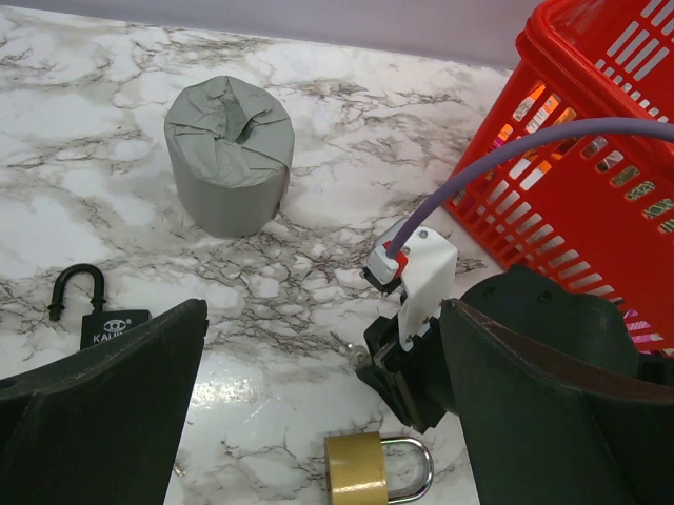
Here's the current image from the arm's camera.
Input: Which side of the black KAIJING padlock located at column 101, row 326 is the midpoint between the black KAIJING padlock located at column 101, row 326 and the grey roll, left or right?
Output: Right.
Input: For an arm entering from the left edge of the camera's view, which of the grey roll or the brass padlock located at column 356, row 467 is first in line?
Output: The grey roll.
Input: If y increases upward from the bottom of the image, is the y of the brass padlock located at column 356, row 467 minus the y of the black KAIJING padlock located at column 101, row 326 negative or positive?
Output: Negative.
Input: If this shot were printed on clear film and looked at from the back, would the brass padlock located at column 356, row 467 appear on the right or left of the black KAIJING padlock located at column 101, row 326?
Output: Left.
